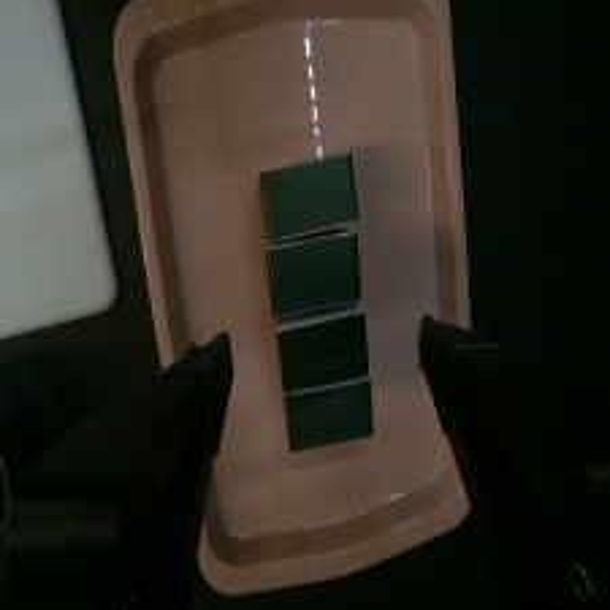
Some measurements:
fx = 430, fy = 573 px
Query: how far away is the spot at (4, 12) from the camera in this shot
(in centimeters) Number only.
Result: 19.2
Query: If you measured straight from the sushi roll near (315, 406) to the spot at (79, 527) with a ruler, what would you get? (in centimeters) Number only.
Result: not in view
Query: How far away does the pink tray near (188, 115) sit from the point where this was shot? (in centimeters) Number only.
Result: 20.9
